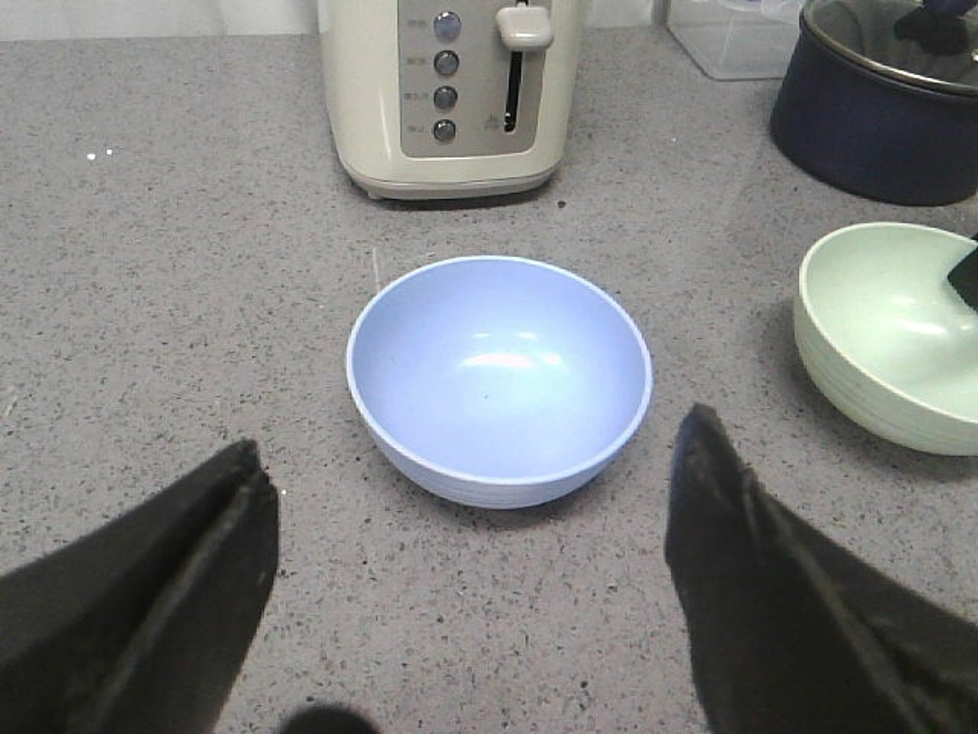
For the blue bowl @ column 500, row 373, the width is 12.9 cm.
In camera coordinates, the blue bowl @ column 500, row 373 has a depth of 38.4 cm.
